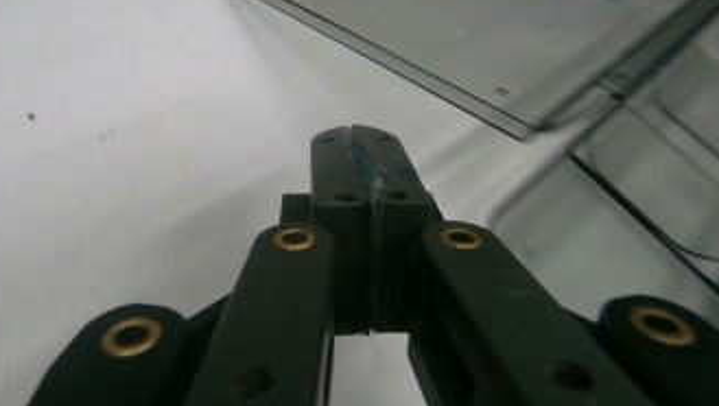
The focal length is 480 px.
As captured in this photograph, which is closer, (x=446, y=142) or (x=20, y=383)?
(x=20, y=383)

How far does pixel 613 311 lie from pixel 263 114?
0.107 meters

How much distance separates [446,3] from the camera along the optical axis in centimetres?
19.7

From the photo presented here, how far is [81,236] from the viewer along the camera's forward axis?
0.108 meters

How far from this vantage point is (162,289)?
0.355ft

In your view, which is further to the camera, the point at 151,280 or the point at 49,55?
the point at 49,55

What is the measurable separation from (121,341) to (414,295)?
0.048m

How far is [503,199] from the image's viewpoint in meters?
0.153

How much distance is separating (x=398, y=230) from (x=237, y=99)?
0.080 metres

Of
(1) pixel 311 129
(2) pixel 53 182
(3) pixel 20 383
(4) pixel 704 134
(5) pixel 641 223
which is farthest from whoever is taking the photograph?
(4) pixel 704 134

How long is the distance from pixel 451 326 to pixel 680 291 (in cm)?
12.6

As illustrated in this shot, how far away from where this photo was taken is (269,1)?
0.167 metres

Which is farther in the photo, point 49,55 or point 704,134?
point 704,134

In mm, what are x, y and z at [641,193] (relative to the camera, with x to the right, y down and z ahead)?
(99, -4, 174)

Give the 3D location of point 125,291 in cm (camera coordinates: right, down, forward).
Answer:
(-5.4, 2.0, 10.5)

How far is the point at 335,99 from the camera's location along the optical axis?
0.153 m

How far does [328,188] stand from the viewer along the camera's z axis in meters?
0.090

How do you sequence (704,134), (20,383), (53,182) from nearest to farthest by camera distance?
1. (20,383)
2. (53,182)
3. (704,134)

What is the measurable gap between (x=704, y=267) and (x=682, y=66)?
4.24 inches

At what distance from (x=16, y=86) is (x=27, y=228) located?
4.4cm

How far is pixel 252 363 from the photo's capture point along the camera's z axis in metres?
0.053

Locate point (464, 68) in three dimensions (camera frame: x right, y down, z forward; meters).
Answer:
(0.039, -0.050, 0.180)

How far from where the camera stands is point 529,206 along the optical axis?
0.155 meters
